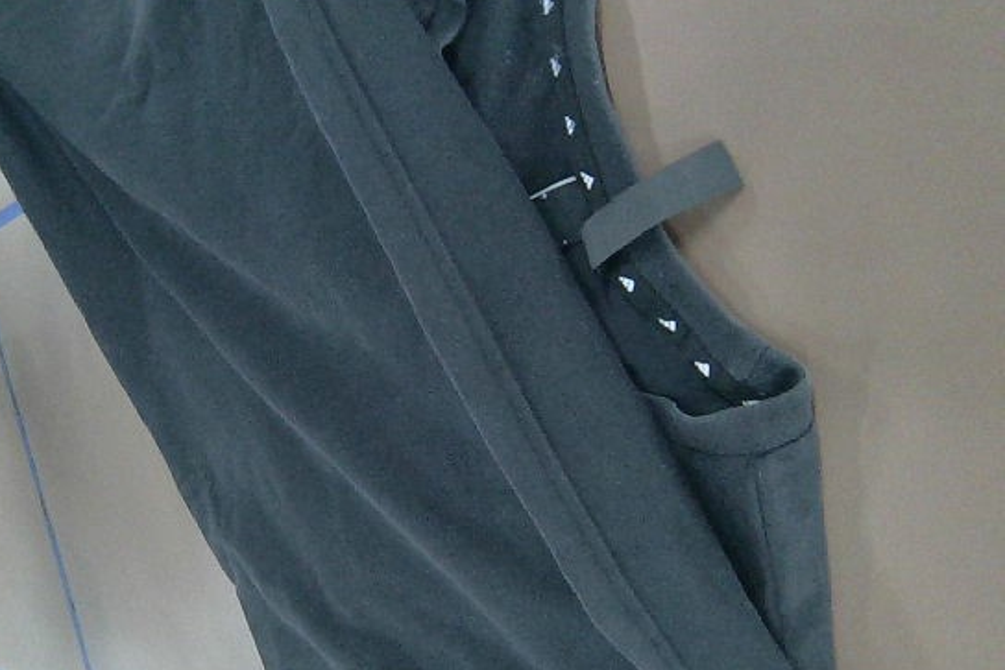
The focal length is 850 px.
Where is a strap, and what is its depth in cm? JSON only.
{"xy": [699, 178], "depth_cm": 26.7}
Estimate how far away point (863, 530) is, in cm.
26.3
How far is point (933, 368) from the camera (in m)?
0.239
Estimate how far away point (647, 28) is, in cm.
26.8
